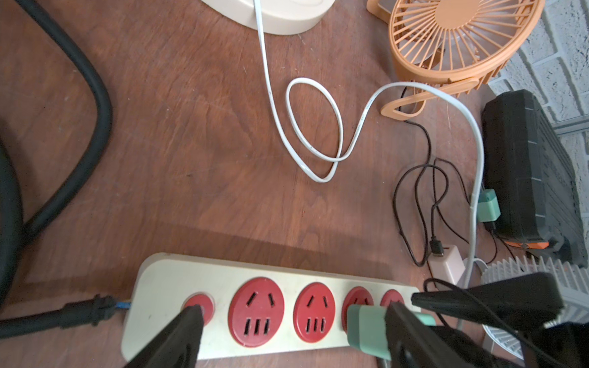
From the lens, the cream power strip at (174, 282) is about 4 inches away.
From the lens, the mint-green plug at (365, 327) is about 6 inches away.
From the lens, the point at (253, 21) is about 7 inches away.
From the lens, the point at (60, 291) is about 4 inches away.
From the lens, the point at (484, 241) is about 16 inches away.
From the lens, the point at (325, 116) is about 9 inches away.
